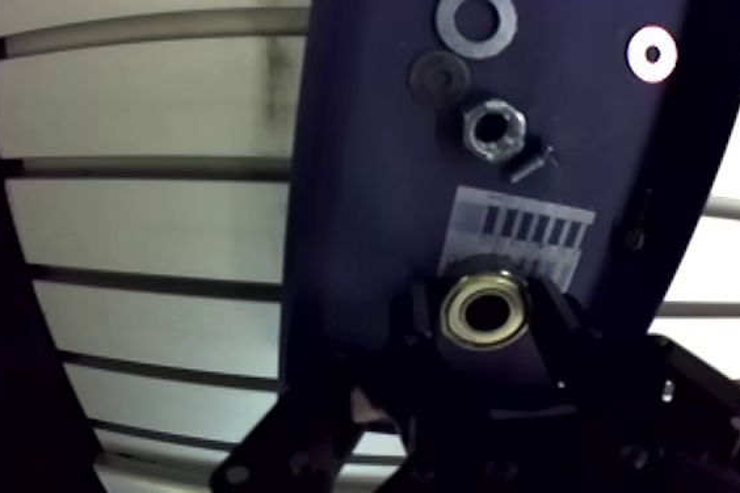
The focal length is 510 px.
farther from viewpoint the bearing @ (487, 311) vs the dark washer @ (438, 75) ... bearing
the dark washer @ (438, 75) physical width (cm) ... 1.8
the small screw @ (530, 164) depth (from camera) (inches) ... 5.9
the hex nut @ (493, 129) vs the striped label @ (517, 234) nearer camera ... hex nut
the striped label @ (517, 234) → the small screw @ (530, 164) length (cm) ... 2.8
